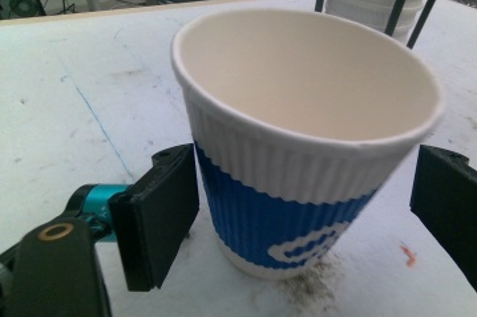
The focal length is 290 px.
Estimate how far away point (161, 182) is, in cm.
7.4
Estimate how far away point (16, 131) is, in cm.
17.2
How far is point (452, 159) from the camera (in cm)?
8.6
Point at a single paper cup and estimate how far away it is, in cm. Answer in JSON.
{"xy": [296, 163], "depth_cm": 6.7}
